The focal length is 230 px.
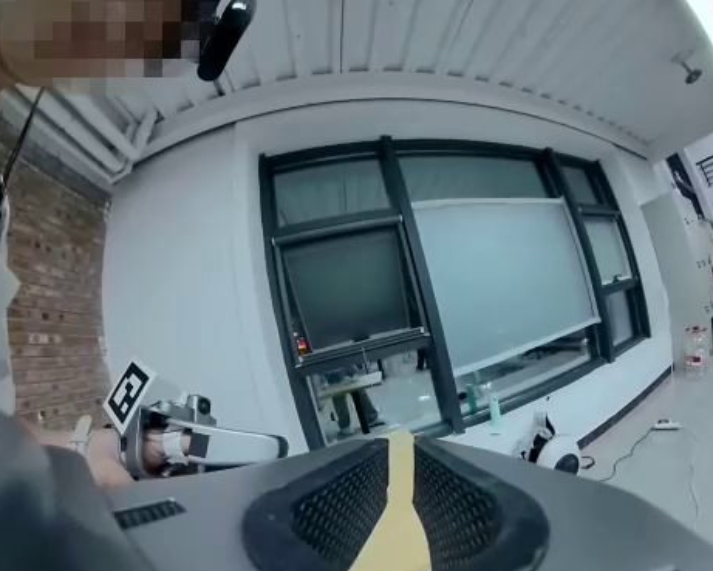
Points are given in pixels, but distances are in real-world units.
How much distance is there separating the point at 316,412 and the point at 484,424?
45.49 inches

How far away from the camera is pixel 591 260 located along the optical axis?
1.526m

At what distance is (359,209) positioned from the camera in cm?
176.2

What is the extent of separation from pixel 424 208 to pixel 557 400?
175.2 cm

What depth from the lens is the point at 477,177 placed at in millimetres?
1847

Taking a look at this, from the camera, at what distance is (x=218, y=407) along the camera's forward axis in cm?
103.8

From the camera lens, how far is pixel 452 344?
4.788 feet

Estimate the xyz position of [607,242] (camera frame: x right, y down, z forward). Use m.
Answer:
(2.650, -0.599, 1.692)

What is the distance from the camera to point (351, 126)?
1.610m

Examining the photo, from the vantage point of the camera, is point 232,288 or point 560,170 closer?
point 232,288

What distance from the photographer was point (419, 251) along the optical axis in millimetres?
1487

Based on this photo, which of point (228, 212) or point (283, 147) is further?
point (283, 147)

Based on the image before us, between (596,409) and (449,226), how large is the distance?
1.785 m

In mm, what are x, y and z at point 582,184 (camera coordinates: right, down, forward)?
(2546, -1315, 1929)

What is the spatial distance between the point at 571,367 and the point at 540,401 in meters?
0.647

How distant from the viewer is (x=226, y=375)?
1.078m

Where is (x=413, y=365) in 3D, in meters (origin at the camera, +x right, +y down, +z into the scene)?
(0.396, 0.566, 1.548)

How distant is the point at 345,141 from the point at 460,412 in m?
2.119

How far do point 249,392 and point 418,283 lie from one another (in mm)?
1143

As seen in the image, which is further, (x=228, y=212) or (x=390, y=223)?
(x=390, y=223)

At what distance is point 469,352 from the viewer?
1.450m
